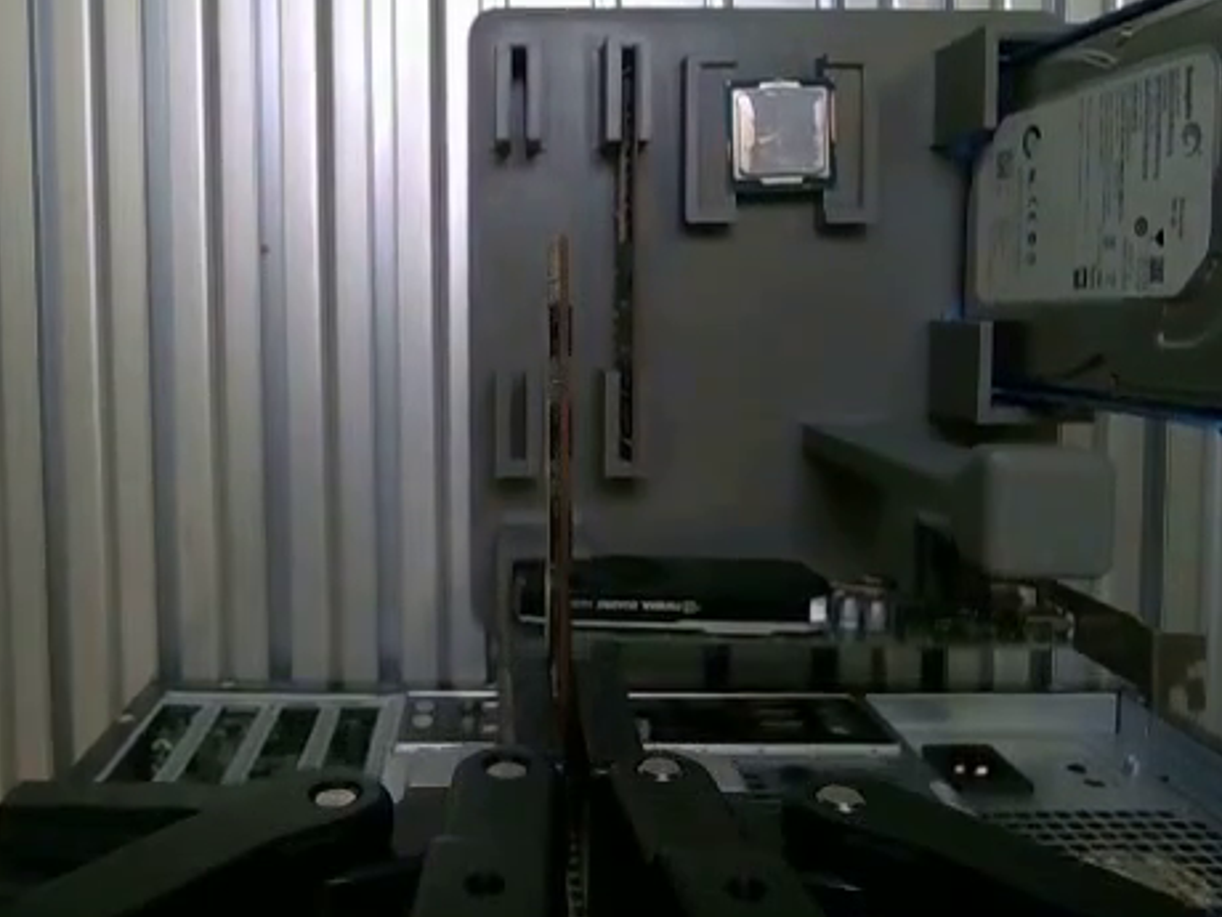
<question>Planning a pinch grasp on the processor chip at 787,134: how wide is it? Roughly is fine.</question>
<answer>Probably around 3cm.</answer>
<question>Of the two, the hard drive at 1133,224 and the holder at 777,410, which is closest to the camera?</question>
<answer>The hard drive is the nearer one.</answer>
